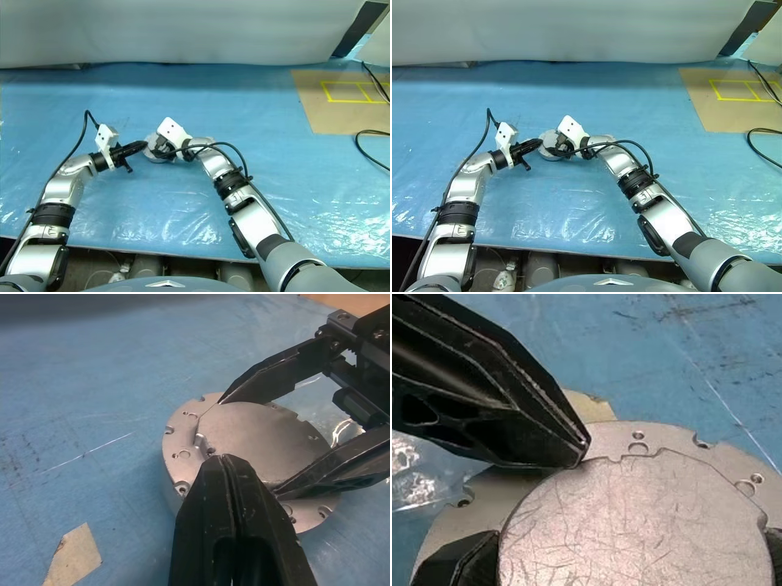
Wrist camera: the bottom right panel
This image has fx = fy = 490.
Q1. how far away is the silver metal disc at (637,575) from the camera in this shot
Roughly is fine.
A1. 4 inches.

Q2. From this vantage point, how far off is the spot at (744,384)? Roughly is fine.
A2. 9 inches.

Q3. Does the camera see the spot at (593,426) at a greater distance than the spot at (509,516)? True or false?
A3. True.

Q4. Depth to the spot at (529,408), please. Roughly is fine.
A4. 4 inches.

